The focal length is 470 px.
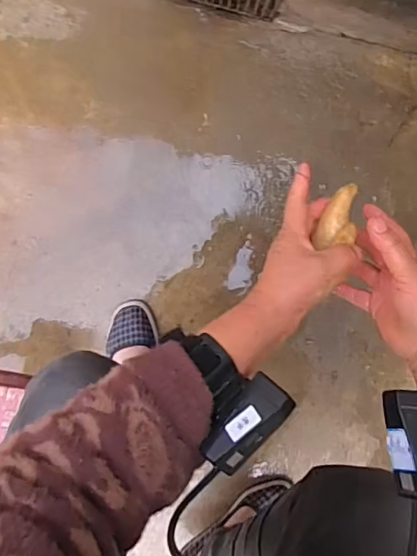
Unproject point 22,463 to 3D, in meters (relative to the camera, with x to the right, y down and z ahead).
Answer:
(-0.110, 0.108, 0.308)

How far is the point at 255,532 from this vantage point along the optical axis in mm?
693

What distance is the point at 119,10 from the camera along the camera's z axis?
0.807 metres

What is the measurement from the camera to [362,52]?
0.812 meters

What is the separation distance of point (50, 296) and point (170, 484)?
60.5cm

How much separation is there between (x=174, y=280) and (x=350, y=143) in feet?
1.362

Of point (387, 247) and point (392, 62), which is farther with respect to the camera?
point (392, 62)

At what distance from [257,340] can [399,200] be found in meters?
0.607

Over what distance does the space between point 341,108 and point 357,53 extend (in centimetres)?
10.6

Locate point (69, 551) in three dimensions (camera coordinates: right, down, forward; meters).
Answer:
(-0.076, 0.149, 0.294)

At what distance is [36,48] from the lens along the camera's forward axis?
0.808 m

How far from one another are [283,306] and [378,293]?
11.9 cm

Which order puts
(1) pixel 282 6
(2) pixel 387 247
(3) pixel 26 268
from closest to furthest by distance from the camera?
1. (2) pixel 387 247
2. (1) pixel 282 6
3. (3) pixel 26 268

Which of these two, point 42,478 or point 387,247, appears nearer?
point 42,478

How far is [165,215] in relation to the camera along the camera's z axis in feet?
2.850

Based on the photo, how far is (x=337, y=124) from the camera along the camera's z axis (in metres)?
0.836

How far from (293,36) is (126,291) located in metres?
0.564

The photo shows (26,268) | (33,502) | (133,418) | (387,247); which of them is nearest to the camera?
(33,502)

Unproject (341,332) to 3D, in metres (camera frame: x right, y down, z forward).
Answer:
(0.249, 0.097, 0.886)

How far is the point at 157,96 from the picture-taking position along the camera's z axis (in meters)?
0.833

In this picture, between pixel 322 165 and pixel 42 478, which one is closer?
pixel 42 478

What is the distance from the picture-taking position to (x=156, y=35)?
0.815 metres

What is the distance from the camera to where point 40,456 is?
1.036 ft
